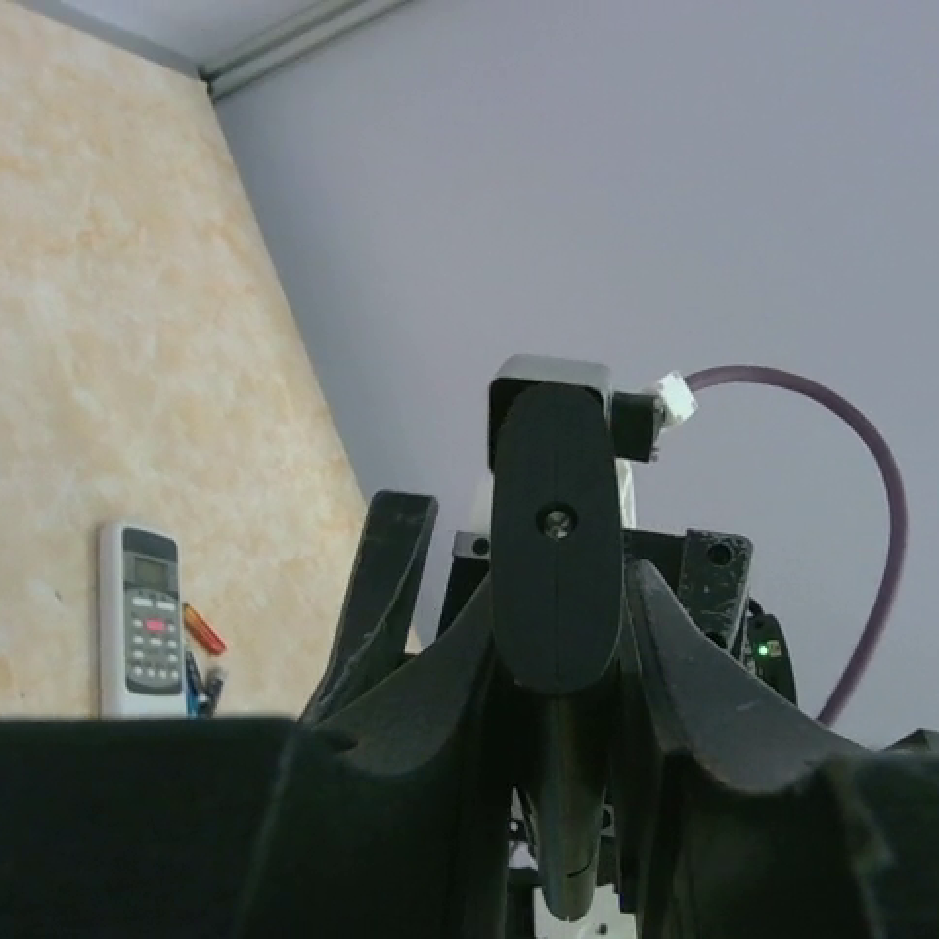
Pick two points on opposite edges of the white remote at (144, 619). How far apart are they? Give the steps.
True size ≈ 4.7 cm
Edges: (99, 621), (180, 619)
Size in pixels = √((180 - 99)² + (621 - 619)²) = 81 px
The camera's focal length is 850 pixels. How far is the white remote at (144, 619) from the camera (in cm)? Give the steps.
Distance = focal length · true size / size in pixels = 850 · 4.7 / 81 = 49.3 cm
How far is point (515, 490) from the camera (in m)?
0.100
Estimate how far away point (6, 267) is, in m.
0.515
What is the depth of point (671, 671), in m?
0.102
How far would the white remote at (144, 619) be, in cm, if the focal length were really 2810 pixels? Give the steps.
Distance = focal length · true size / size in pixels = 2810 · 4.7 / 81 = 163.0 cm
